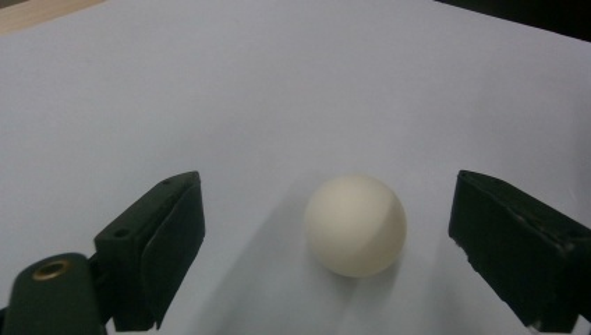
What's the minimum gripper opening that fits around the small cream-white plastic ball at (356, 225)?
Answer:
~3.9 centimetres
Where along the depth axis is the small cream-white plastic ball at (356, 225), counting from the camera?
Answer:
~10.5 centimetres
